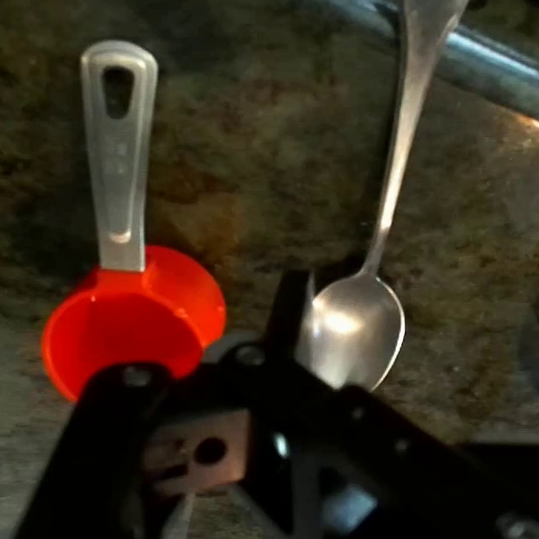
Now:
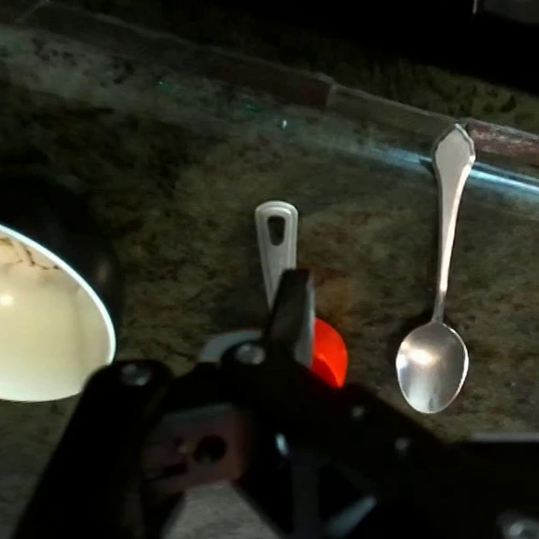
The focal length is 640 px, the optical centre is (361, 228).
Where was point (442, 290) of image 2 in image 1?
[384, 227]
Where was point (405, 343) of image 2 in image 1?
[318, 302]
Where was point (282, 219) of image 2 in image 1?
[129, 75]
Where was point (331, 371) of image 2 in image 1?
[196, 336]
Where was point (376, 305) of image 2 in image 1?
[276, 241]
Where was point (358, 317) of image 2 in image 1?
[248, 258]
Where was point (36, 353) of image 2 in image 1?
out of view
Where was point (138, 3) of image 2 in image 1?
out of view
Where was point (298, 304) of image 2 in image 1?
on the gripper
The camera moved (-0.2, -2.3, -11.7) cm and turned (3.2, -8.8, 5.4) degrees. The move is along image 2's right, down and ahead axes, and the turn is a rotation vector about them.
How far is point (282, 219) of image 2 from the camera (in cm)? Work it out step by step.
Same point in image 1: (129, 75)
Lens distortion: small
With the camera's turn undone = (129, 75) rotated by (-3.2, 8.8, -5.4) degrees = (226, 135)
Shift in y = 135 − 219 = -84 px
Pixels from centre = 135 − 228 = -93 px
Depth = (focal length × move down − pixels from centre × move ahead) ÷ shift = (640 × (-2.3) − (-93) × (-11.7)) ÷ (-84) = (-1472 − 1088.1) ÷ (-84) = -2560.1 ÷ (-84) = 30.5 cm
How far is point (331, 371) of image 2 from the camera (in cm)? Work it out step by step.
Same point in image 1: (196, 336)
Lens distortion: small
With the camera's turn undone = (196, 336) rotated by (-3.2, 8.8, -5.4) degrees = (308, 380)
Shift in x = 308 − 331 = -23 px
Pixels from centre = 308 − 361 = -53 px
Depth = (focal length × move right − pixels from centre × move ahead) ÷ shift = (640 × (-0.2) − (-53) × (-11.7)) ÷ (-23) = (-128 − 620.1) ÷ (-23) = -748.1 ÷ (-23) = 32.5 cm
